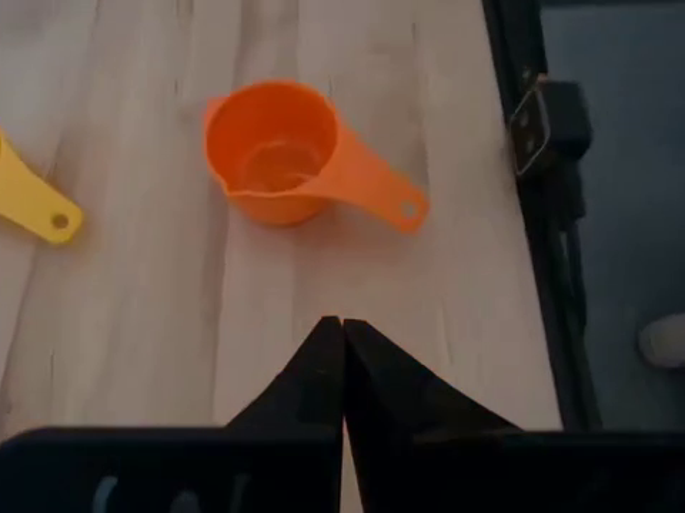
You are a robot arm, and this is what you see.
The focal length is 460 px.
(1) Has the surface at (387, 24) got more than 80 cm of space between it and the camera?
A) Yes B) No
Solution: B) No
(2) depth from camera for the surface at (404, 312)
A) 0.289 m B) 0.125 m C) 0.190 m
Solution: A) 0.289 m
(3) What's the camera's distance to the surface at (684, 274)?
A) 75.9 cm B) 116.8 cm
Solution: B) 116.8 cm
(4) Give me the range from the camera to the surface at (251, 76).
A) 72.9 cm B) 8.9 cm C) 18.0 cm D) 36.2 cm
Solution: D) 36.2 cm
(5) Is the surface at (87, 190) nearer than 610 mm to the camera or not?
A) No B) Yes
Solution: B) Yes
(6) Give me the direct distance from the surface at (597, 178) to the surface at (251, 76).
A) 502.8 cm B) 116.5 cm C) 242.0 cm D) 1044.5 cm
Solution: B) 116.5 cm
